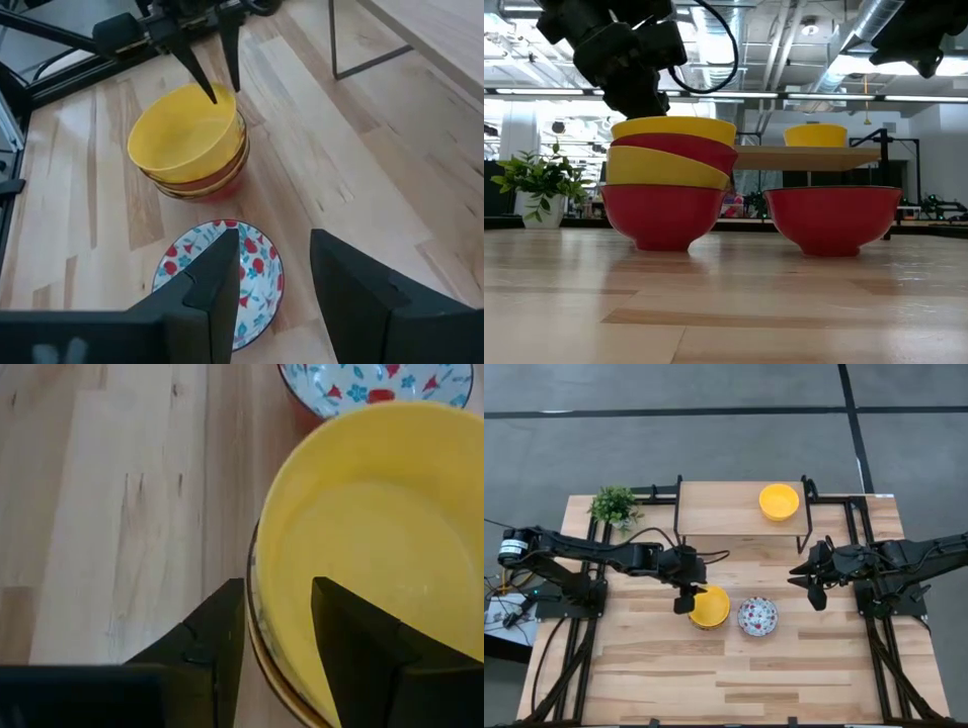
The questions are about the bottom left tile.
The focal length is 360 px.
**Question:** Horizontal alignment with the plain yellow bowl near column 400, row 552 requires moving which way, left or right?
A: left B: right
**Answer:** B

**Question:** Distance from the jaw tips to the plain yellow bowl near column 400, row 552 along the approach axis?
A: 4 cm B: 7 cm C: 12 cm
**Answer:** A

